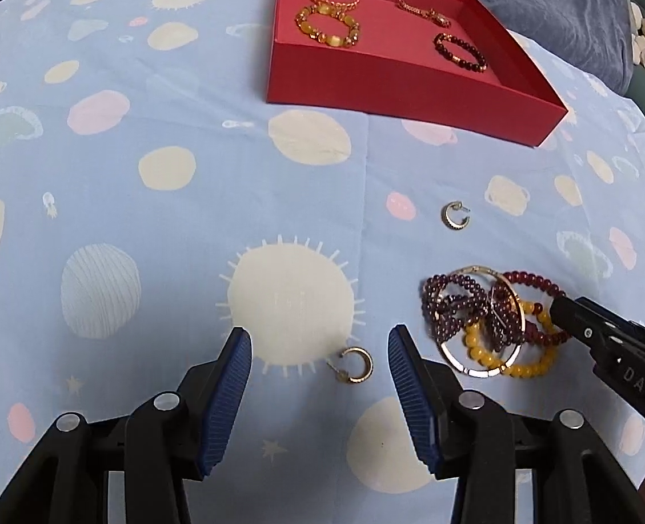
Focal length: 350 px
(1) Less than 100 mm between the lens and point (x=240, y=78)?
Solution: No
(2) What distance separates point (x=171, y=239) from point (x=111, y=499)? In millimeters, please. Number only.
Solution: 131
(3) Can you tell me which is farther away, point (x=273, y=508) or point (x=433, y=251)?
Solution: point (x=433, y=251)
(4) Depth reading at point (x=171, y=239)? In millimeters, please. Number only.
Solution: 163
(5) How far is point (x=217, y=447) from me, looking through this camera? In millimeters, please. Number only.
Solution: 78
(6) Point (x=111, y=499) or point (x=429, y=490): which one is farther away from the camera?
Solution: point (x=429, y=490)
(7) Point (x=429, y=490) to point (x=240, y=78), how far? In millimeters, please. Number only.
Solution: 276
